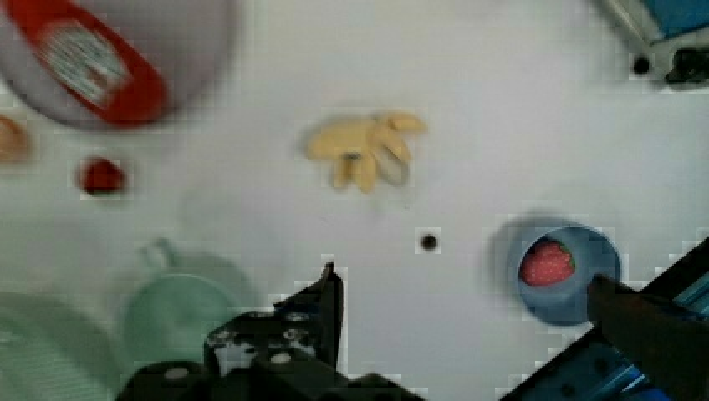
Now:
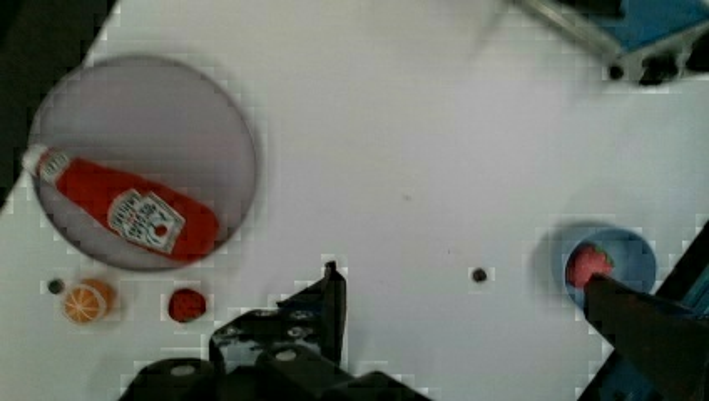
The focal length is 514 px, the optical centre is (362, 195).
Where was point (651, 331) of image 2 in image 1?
on the gripper
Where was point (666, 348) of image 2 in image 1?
on the gripper
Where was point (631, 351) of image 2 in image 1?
on the gripper
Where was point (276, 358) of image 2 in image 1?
on the gripper
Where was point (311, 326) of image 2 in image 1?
on the gripper
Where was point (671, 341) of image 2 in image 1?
on the gripper
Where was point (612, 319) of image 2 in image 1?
on the gripper
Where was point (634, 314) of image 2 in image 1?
on the gripper
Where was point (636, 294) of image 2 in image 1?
on the gripper
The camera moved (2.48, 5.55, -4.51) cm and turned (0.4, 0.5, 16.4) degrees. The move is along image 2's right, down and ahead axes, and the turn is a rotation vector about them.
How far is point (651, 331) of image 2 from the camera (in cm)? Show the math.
In image 1: it moves with the camera, so can't triangulate
Depth ≈ 13.4 cm
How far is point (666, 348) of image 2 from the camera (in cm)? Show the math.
In image 1: it moves with the camera, so can't triangulate
Depth ≈ 12.8 cm
